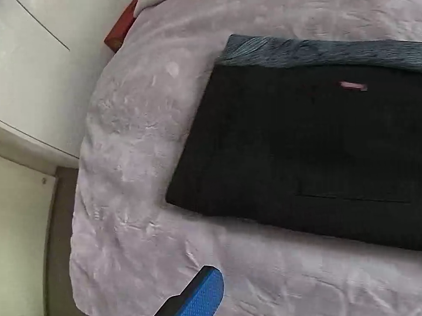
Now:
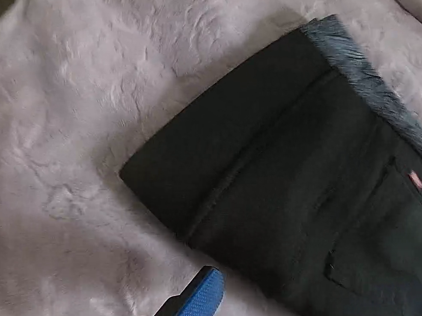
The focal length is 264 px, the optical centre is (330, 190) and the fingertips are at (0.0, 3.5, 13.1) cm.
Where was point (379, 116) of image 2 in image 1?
[288, 68]
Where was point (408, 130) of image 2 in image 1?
[319, 58]
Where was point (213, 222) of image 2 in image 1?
[208, 200]
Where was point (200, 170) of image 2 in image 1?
[192, 178]
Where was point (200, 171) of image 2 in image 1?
[192, 179]
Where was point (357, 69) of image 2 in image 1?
[265, 52]
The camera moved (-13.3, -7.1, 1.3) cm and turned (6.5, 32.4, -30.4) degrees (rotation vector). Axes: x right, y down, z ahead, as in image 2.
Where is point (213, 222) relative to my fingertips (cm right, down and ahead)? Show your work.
In image 1: (208, 200)
Lens distortion: noticeable, but triangulation still works here
Corrected for the turn = (208, 200) rotated by (-6.5, -32.4, 30.4) degrees = (-53, 85)
Shift in x = -53 - 213 = -266 px
Pixels from centre = -53 - 330 = -383 px
Depth = (focal length * move right - pixels from centre * move ahead) / shift = (264 * (-13.3) - (-383) * 1.3) / (-266) = (-3511.2 - (-497.9)) / (-266) = -3013.3 / (-266) = 11.3 cm
Right of the camera: about -5.4 cm
Down from the camera: about 1.5 cm
From the fingertips = (right, down, depth) - fingertips = (-5.4, 1.5, 11.3) - (0.0, 3.5, 13.1) = (-5.4, -2.0, -1.8) cm
Between the fingers? no
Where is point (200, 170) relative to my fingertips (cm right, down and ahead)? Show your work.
In image 1: (192, 178)
Lens distortion: noticeable, but triangulation still works here
Corrected for the turn = (192, 178) rotated by (-6.5, -32.4, 30.4) degrees = (-61, 39)
Shift in x = -61 - 200 = -261 px
Pixels from centre = -61 - 330 = -391 px
Depth = (focal length * move right - pixels from centre * move ahead) / shift = (264 * (-13.3) - (-391) * 1.3) / (-261) = (-3511.2 - (-508.3)) / (-261) = -3002.9 / (-261) = 11.5 cm
Right of the camera: about -6.2 cm
Down from the camera: about -1.0 cm
From the fingertips = (right, down, depth) - fingertips = (-6.2, -1.0, 11.5) - (0.0, 3.5, 13.1) = (-6.2, -4.5, -1.6) cm
Between the fingers? no
